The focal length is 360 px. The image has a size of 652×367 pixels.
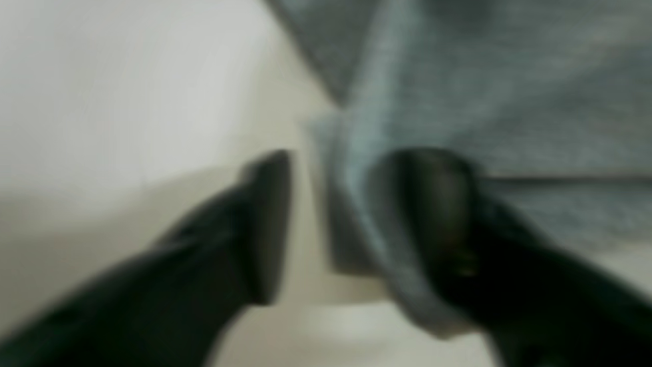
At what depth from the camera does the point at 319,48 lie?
0.450 ft

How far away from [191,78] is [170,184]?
0.047 m

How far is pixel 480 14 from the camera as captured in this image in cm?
12.3

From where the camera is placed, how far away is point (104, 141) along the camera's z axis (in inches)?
7.02

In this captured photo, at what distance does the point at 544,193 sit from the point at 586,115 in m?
0.032

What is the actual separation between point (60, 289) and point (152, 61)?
12.8cm

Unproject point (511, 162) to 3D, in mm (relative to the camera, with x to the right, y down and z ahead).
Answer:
(60, -7, 113)

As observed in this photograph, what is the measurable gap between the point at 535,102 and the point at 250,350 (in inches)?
5.90

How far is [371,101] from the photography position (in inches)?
4.69

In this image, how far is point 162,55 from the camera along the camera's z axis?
163mm

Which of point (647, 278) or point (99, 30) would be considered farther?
point (99, 30)

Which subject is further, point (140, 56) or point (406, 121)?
point (140, 56)

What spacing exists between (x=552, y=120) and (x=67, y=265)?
23.0 cm

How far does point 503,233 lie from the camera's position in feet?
0.242

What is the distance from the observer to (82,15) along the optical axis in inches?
6.92

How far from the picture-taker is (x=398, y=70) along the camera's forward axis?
11.8cm

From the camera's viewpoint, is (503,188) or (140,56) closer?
(503,188)

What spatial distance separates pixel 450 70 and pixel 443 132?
0.020 m

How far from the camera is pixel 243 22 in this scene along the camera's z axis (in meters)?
0.148

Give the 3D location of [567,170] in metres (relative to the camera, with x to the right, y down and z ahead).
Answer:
(0.076, -0.004, 0.108)

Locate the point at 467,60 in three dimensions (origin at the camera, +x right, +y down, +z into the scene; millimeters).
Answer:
(47, -40, 116)
